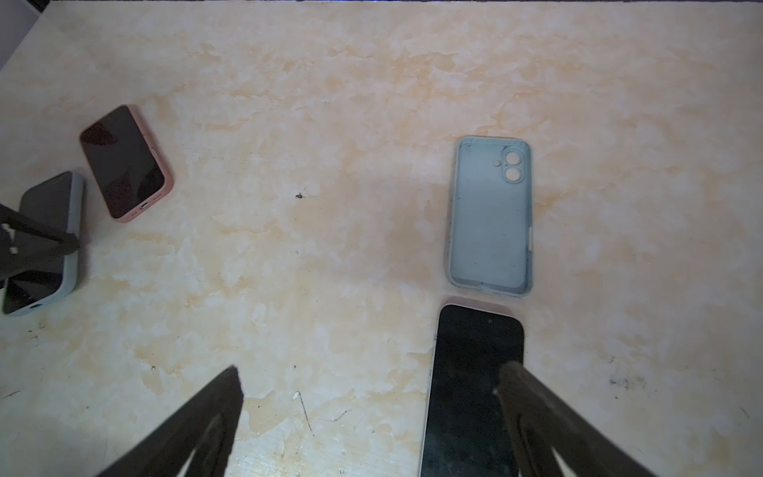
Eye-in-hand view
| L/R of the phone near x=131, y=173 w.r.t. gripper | left |
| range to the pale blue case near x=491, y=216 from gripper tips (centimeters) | 22 |
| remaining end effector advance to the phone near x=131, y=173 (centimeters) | 25 |
